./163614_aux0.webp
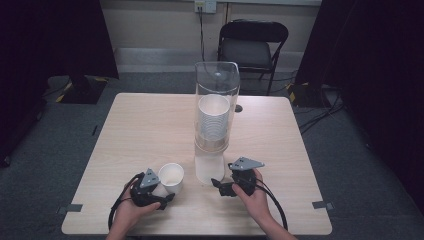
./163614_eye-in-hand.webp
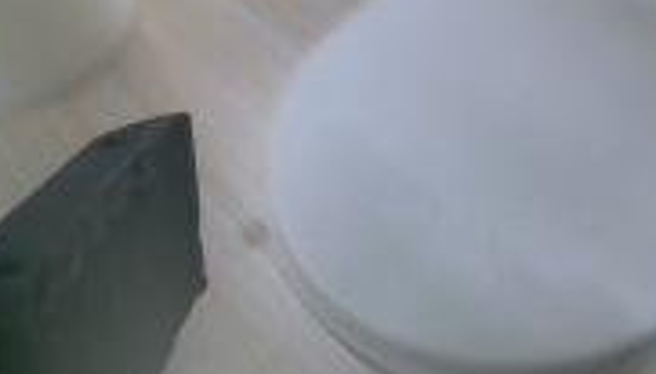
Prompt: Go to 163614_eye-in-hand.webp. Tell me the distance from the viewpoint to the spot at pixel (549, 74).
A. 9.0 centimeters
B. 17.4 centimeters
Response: B. 17.4 centimeters

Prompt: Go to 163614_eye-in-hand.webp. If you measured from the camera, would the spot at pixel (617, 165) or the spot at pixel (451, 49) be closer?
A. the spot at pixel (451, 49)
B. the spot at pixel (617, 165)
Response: B. the spot at pixel (617, 165)

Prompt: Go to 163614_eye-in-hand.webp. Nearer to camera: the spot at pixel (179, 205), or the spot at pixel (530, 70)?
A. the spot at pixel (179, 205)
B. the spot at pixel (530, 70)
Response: A. the spot at pixel (179, 205)

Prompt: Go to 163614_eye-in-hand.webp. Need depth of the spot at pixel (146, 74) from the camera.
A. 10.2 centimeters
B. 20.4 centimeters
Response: B. 20.4 centimeters

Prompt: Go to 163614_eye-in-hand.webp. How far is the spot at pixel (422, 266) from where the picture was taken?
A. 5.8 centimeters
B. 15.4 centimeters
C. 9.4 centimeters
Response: B. 15.4 centimeters

